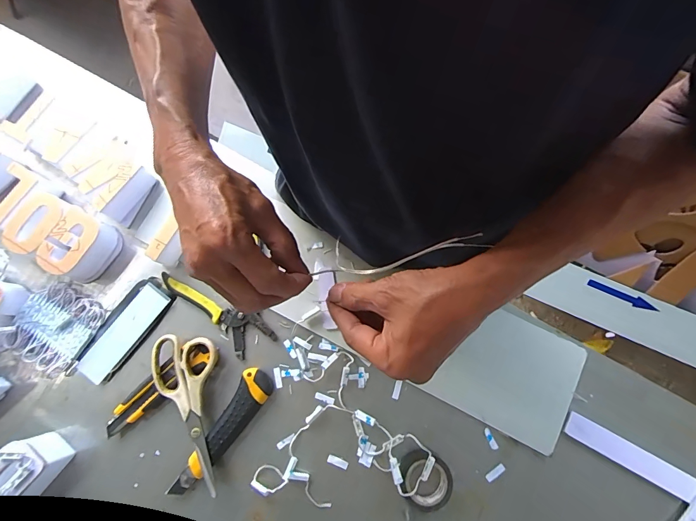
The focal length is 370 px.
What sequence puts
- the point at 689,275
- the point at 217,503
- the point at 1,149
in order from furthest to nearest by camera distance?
the point at 689,275 → the point at 1,149 → the point at 217,503

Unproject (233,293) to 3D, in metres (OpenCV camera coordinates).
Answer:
(-0.083, 0.024, 0.267)

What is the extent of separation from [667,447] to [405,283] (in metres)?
0.456

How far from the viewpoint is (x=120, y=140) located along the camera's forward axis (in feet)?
1.796

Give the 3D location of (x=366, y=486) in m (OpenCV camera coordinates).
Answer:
(0.022, 0.272, 0.442)

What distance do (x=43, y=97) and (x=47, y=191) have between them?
0.144m

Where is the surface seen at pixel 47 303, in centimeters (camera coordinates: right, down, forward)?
(-39.6, 5.7, 48.3)

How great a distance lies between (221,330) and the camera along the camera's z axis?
0.485 meters

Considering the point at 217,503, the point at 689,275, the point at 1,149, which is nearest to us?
the point at 217,503

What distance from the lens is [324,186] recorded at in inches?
12.95

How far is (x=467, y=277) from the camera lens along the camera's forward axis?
245 mm

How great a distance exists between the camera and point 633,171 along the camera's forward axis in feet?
0.895

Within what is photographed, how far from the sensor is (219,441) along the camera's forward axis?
17.14 inches

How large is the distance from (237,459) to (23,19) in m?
2.205

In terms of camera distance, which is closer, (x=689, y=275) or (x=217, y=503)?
(x=217, y=503)

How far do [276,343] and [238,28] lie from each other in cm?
35.0

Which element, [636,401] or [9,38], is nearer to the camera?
[636,401]

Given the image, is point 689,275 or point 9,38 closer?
point 9,38

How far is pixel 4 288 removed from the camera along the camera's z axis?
1.526ft

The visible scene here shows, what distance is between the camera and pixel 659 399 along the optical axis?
0.477 metres

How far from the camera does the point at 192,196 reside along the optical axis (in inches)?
10.24

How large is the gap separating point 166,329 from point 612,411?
577mm

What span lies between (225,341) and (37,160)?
1.340 feet
